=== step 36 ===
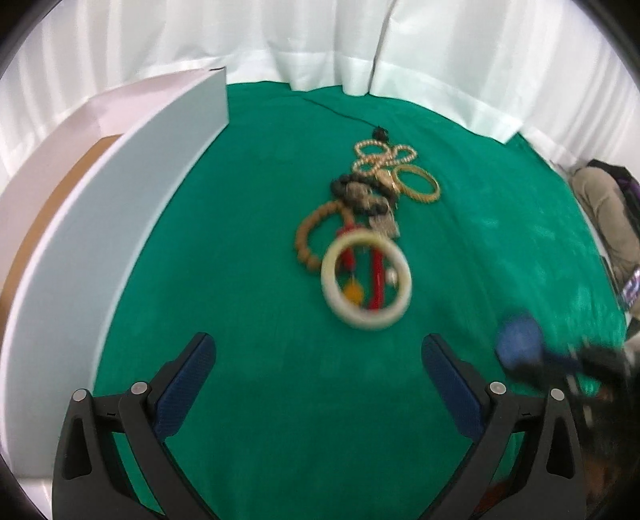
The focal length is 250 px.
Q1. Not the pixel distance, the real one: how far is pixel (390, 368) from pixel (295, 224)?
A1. My estimate is 147 mm.

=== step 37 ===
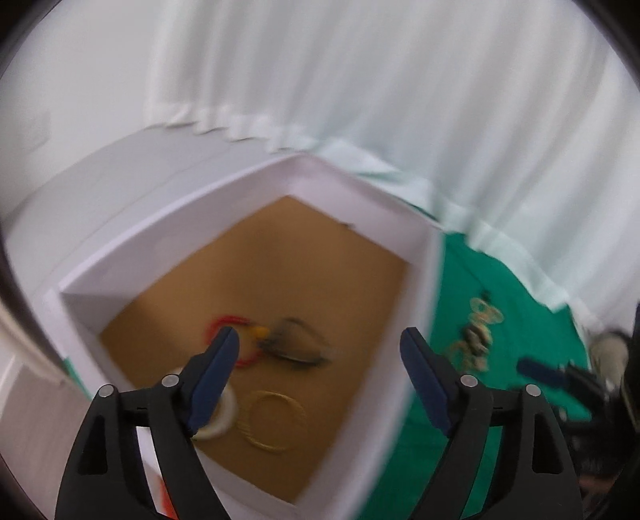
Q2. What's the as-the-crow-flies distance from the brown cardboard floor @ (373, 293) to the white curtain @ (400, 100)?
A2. Around 480 mm, point to point.

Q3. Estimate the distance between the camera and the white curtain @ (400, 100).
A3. Maybe 488 mm.

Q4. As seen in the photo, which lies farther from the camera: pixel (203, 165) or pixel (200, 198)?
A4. That's pixel (203, 165).

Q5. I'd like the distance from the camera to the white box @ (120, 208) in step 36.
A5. It's about 147 mm away.

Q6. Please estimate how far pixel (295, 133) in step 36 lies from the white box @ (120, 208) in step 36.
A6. Looks like 256 mm.

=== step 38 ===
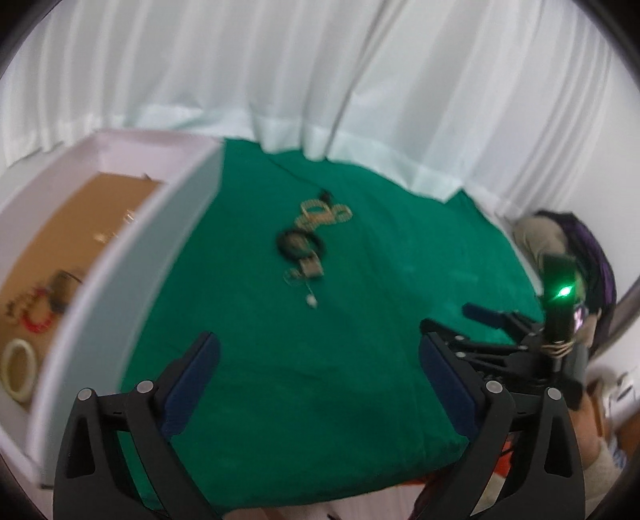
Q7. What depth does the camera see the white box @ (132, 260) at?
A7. Depth: 174 mm.

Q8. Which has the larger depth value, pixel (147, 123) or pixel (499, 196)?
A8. It's pixel (499, 196).

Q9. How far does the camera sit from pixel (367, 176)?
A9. Approximately 631 mm.

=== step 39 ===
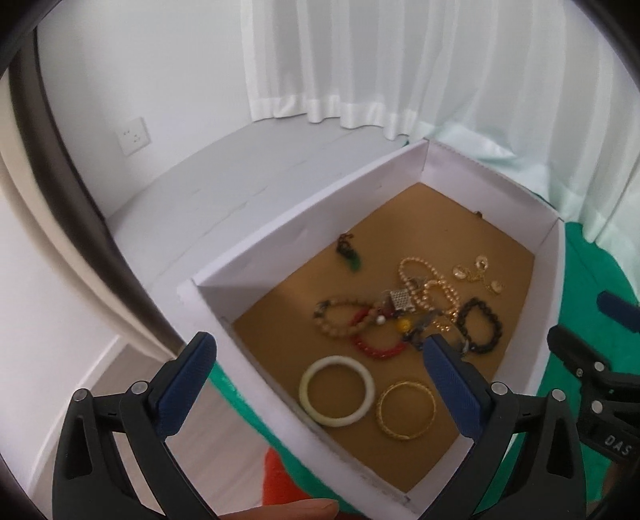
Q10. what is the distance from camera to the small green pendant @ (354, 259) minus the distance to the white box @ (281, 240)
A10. Depth difference is 66 mm.

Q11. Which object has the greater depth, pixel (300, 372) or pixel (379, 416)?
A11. I think pixel (300, 372).

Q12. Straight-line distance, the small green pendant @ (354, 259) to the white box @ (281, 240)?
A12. About 114 mm apart.

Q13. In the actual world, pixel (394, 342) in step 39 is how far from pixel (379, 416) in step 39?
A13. Estimated: 87 mm.

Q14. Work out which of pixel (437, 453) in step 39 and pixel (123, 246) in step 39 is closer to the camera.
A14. Pretty sure it's pixel (437, 453) in step 39.

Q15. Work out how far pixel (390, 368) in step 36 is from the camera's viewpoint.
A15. I'd say 161 mm.

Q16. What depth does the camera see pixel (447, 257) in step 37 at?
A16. That's 524 mm.

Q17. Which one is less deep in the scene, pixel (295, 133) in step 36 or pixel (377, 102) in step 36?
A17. Pixel (295, 133) in step 36.

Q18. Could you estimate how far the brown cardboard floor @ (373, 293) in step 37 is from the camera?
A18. Depth: 375 mm.

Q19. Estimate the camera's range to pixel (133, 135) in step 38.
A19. Roughly 307 mm.

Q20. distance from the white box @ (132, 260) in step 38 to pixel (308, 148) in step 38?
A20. Best guess: 530 mm.

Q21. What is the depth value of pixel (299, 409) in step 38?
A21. Somewhere near 212 mm.

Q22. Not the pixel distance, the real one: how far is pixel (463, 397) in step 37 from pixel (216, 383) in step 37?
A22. Around 89 mm, point to point.

